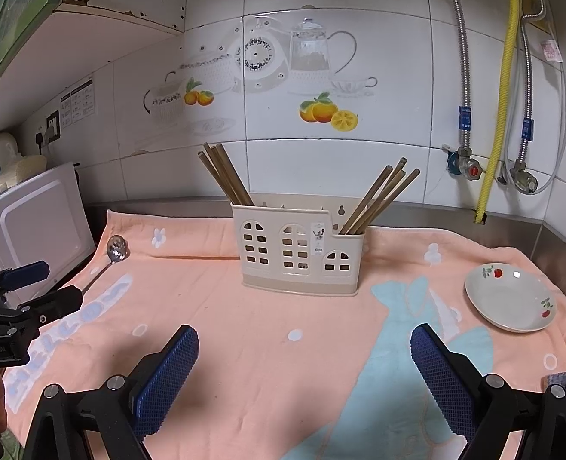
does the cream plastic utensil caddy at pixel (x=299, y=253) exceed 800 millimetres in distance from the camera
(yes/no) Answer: no
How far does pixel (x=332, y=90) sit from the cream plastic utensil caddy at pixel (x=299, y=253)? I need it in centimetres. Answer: 27.9 centimetres
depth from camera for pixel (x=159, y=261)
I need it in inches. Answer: 20.6 inches
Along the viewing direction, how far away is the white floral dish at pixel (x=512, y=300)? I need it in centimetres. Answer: 31.6 centimetres
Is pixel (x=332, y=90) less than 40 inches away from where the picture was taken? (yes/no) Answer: yes
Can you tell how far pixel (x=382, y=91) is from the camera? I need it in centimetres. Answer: 38.1 centimetres
